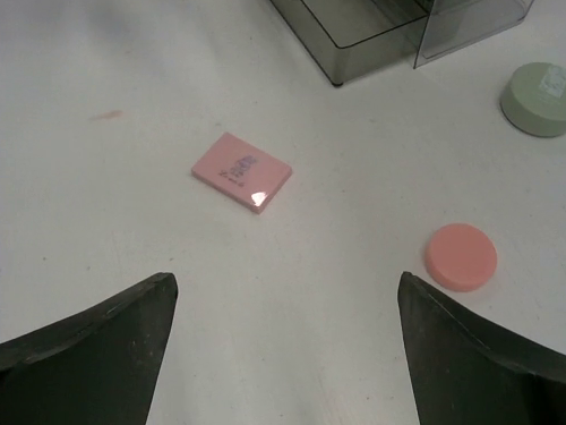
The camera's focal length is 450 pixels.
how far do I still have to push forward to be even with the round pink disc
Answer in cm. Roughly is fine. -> ~13 cm
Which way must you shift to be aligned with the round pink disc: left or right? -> right
